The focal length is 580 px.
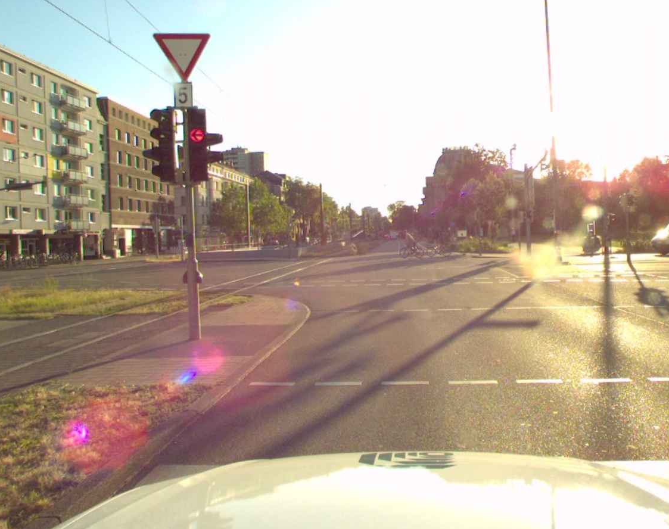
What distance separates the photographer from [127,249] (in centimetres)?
8263

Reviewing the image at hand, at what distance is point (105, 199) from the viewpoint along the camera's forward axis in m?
77.9

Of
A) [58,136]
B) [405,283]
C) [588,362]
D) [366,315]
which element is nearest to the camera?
[588,362]

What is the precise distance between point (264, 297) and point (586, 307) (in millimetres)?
7981

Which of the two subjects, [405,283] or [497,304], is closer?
[497,304]

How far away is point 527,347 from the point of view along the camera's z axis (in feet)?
24.7

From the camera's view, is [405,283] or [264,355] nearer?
[264,355]

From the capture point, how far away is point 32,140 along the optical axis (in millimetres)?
63174

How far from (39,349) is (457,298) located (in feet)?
27.7

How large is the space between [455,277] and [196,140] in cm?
1324

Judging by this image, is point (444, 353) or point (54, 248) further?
point (54, 248)

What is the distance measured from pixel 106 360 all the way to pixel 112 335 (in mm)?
2732

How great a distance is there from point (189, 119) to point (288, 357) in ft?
12.6

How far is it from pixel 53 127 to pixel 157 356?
220 feet

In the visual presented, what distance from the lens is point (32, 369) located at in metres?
7.69

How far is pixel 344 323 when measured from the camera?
1025 centimetres

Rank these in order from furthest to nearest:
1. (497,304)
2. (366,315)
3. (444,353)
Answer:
(497,304), (366,315), (444,353)

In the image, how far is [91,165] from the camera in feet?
243

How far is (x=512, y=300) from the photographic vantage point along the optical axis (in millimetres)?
12851

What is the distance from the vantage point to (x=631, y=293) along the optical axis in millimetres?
13574

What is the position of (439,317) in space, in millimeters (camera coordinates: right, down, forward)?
(1993, 951, 10582)

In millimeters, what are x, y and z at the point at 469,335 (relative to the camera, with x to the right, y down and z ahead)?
(2063, 1047, 8525)

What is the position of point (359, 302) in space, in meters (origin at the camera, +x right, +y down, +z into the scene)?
(0.65, 0.85, 13.25)
